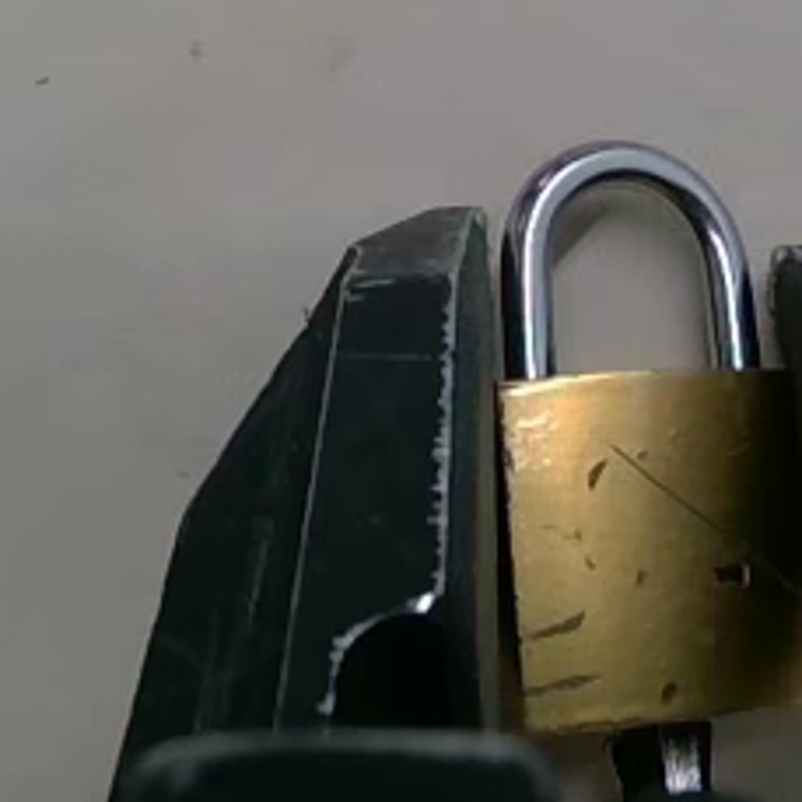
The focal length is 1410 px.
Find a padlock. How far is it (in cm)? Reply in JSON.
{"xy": [660, 516], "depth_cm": 9.3}
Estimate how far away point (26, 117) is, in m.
0.11
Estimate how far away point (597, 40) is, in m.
0.11
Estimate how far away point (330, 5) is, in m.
0.11
